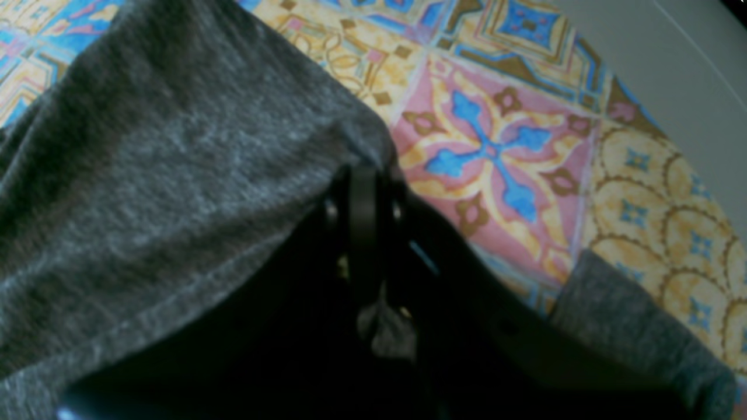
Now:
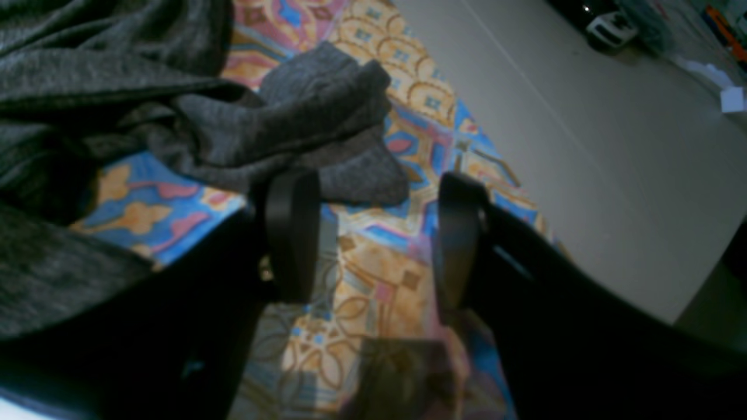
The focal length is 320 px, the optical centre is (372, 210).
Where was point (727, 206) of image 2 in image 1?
out of view
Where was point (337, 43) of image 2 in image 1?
[603, 231]
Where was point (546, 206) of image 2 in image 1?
out of view
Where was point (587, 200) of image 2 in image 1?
out of view
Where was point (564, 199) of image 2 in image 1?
out of view
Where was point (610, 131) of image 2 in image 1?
out of view
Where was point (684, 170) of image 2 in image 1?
out of view
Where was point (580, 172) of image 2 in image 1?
out of view
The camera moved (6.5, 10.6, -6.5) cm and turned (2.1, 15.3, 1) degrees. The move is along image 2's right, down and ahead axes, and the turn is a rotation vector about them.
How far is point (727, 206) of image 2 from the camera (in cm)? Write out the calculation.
Match in image 1: out of view, so can't triangulate
Estimated depth ≈ 24.5 cm
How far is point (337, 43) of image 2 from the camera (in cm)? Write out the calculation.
Match in image 1: (603, 231)
Lens distortion: small
With the camera's turn undone = (603, 231) rotated by (-2.1, -15.3, -1) degrees = (493, 236)
Parallax in y = 236 - 43 = 193 px
Pixels from centre = 236 - 210 = 26 px
Depth = (focal length × move down - pixels from centre × move ahead) / parallax = (320 × 10.6 - 26 × (-6.5)) / 193 = (3392 - (-169)) / 193 = 3561 / 193 = 18.5 cm
